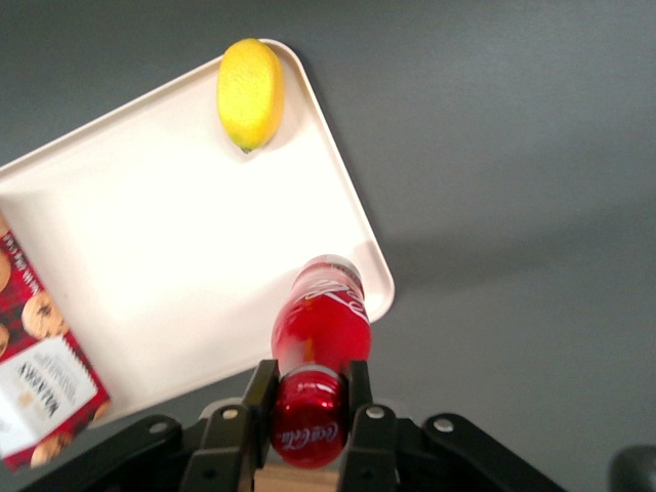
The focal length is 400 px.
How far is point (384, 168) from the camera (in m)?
0.34
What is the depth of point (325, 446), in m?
0.13
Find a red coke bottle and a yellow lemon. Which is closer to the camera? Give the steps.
Red coke bottle: pixel (319, 326), depth ≈ 18.9 cm
Yellow lemon: pixel (251, 95), depth ≈ 29.3 cm
Depths: 18.9 < 29.3
Closer to the camera: red coke bottle
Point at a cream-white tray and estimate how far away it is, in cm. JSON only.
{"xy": [132, 247], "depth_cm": 36.5}
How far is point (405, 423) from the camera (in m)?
0.11
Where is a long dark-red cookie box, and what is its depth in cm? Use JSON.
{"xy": [36, 355], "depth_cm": 34.4}
